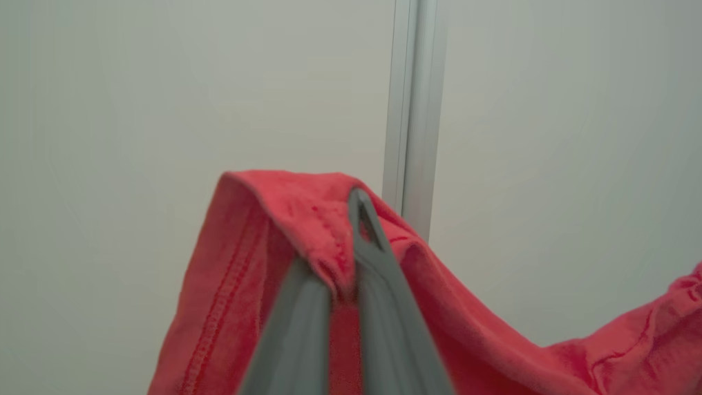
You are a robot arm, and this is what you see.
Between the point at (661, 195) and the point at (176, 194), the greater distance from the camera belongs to the point at (661, 195).
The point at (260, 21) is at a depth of 0.32 metres.
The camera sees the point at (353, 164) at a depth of 0.37 metres.
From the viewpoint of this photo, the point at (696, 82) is 0.51 metres away.
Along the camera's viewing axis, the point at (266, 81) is 0.33 metres out.
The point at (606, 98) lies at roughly 0.46 metres from the camera.
